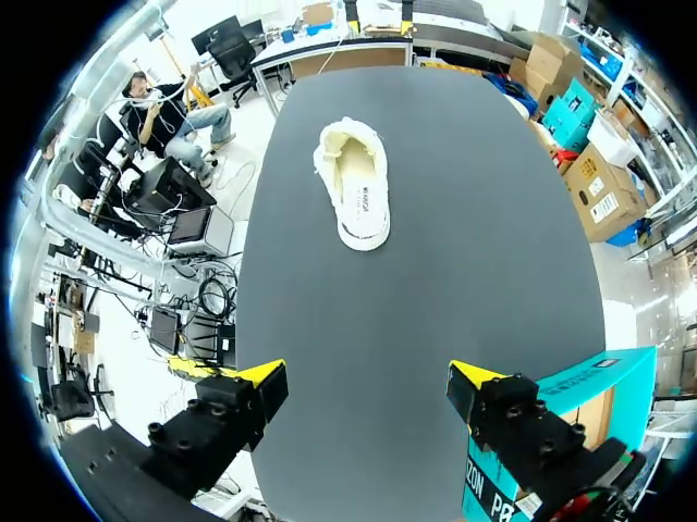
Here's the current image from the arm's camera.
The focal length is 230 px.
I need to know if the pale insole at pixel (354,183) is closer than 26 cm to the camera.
no
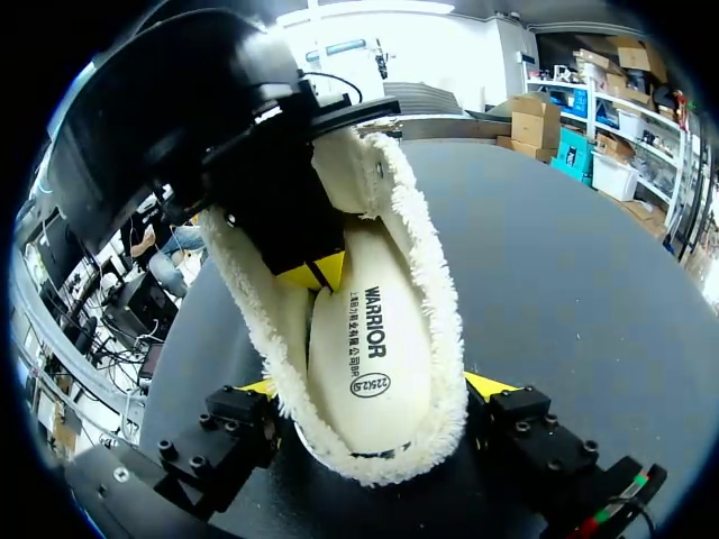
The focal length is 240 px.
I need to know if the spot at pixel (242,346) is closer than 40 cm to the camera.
yes
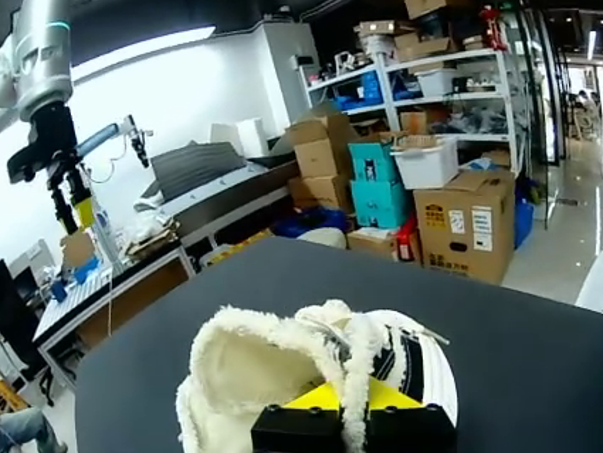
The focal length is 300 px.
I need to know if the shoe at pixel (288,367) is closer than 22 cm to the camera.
yes
